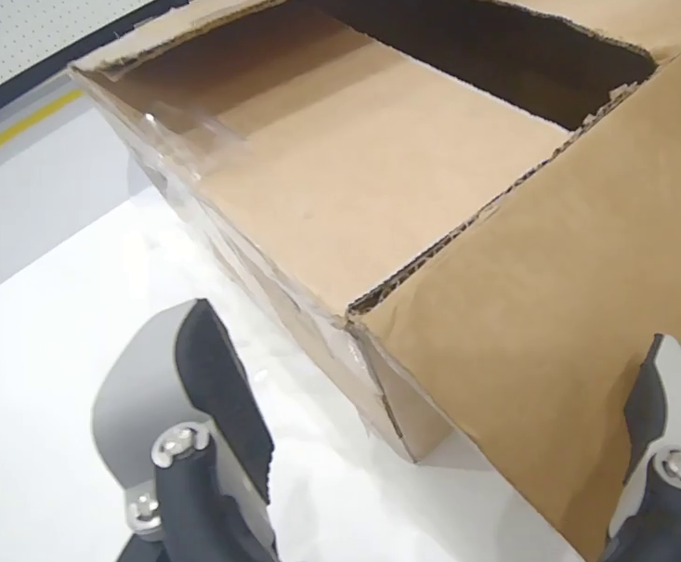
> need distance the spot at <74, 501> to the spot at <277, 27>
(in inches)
It comes to 12.1 inches.
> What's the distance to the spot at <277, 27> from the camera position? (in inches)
10.3 inches from the camera.
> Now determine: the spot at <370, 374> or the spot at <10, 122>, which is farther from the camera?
My answer is the spot at <10, 122>.
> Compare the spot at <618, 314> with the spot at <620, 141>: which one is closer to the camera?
Should be the spot at <618, 314>.
